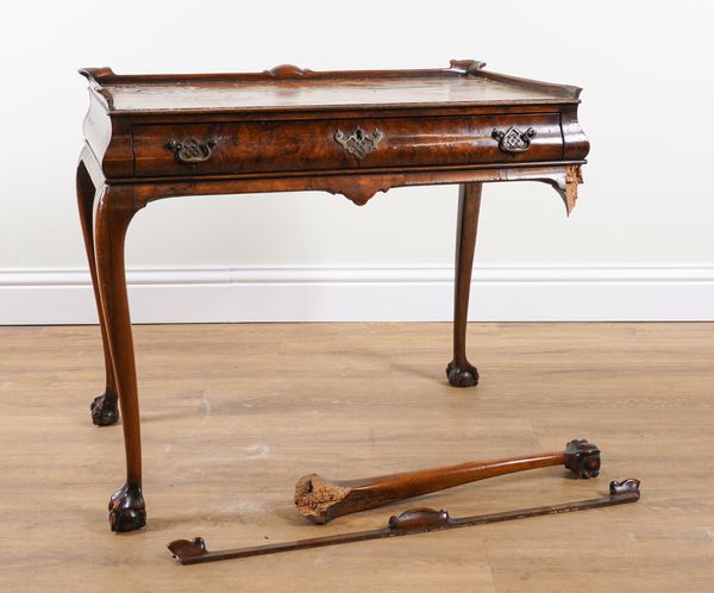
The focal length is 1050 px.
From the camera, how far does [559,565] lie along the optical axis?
2.02 meters

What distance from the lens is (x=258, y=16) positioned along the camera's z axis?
328cm

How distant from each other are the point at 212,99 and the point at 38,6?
1.29m

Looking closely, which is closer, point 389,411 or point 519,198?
point 389,411

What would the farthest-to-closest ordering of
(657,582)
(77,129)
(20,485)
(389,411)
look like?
(77,129)
(389,411)
(20,485)
(657,582)

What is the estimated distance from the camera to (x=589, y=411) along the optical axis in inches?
110

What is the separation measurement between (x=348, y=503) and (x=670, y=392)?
116 cm

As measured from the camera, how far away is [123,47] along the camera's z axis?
3281 mm

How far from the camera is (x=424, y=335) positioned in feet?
11.2

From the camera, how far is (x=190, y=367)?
123 inches

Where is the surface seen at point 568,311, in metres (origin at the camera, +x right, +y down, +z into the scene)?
(0.71, 0.05, 3.53)

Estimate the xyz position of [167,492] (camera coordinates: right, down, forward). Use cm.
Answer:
(-42, 43, 233)

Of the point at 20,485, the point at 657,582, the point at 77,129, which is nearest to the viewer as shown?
the point at 657,582

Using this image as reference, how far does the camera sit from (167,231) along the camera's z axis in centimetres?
344

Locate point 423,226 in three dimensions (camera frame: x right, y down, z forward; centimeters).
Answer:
(22, -23, 346)

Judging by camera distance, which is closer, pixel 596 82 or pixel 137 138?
pixel 137 138

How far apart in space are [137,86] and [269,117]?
24.8 inches

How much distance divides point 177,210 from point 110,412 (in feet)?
3.05

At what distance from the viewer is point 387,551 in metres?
2.08

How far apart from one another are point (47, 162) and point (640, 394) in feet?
6.45

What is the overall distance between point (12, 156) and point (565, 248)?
1821 millimetres

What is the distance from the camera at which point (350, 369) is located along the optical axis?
10.2 feet

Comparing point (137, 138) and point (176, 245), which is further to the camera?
point (176, 245)
